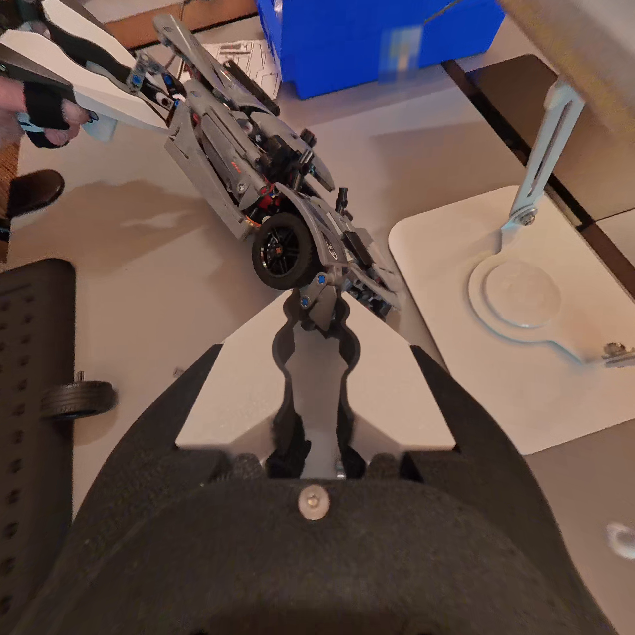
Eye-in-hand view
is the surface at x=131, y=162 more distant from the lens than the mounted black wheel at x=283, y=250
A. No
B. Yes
B.
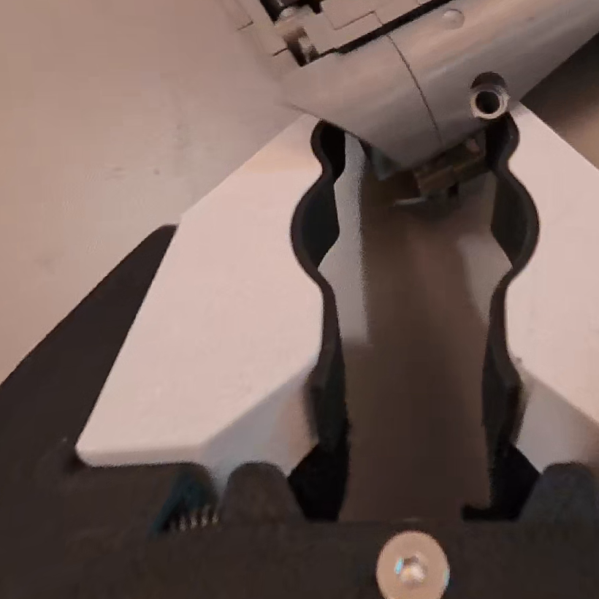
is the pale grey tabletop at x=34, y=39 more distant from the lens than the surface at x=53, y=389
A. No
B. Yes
B.
